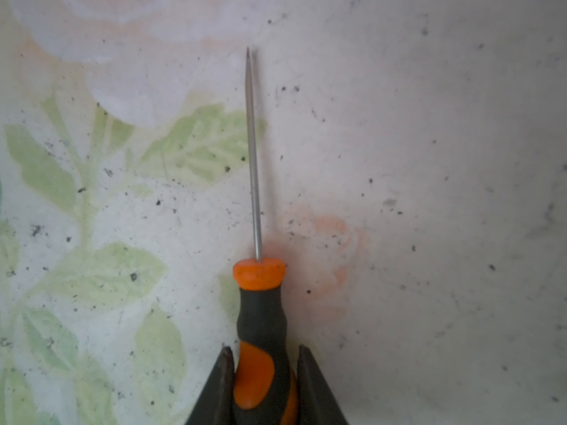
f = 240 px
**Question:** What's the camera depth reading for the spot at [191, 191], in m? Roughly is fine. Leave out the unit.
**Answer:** 0.10

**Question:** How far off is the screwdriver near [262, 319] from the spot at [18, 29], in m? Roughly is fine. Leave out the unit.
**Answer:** 0.16

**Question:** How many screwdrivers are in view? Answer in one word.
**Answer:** One

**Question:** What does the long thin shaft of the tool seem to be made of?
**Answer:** The shaft seems to be made of metal.

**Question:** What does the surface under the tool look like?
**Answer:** It is a pale surface with a faded pattern of green leaves and pinkish flowers, dotted with dark specks.

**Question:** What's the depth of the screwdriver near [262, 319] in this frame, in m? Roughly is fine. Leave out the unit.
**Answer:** 0.08

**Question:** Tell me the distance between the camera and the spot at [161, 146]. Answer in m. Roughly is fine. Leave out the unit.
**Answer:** 0.10

